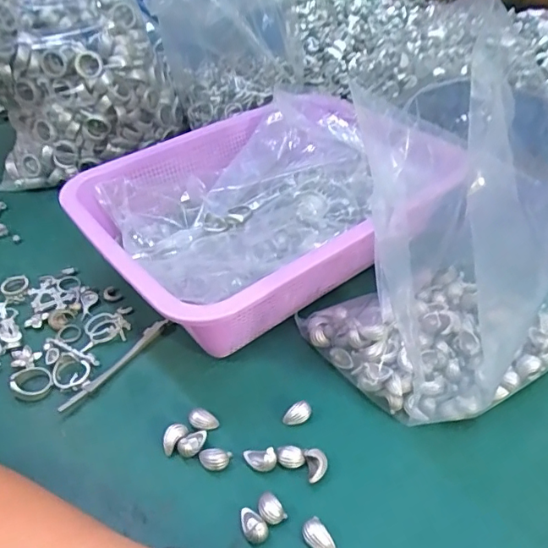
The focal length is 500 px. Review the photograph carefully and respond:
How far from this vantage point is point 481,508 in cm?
28.9

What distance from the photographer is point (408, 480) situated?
30.4 cm

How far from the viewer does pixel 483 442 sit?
1.049 ft

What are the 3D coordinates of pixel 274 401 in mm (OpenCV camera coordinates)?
(0, 87, 345)

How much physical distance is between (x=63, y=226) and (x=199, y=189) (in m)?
0.149

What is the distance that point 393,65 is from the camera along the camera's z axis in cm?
70.4

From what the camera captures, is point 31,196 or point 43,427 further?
point 31,196

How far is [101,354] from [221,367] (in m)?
0.092

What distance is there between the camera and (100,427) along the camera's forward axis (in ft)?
1.111

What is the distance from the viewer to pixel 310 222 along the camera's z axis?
16.79 inches

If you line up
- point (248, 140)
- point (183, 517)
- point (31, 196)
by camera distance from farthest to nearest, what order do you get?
point (31, 196) > point (248, 140) > point (183, 517)

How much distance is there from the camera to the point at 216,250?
413mm

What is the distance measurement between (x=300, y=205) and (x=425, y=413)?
20.2 centimetres

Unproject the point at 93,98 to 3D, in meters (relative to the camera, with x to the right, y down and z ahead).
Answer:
(-0.179, -0.174, 0.499)

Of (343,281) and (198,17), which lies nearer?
(343,281)

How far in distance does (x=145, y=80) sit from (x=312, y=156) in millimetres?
204

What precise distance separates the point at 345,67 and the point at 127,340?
0.573 meters

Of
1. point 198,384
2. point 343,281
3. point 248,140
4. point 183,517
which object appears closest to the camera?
point 183,517

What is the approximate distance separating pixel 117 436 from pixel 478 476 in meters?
0.229

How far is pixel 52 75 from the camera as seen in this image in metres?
0.487

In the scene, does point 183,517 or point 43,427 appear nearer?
point 183,517

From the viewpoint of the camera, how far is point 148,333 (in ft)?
1.288

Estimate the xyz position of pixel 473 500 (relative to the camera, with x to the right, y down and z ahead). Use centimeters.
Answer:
(11.6, 13.1, 29.3)
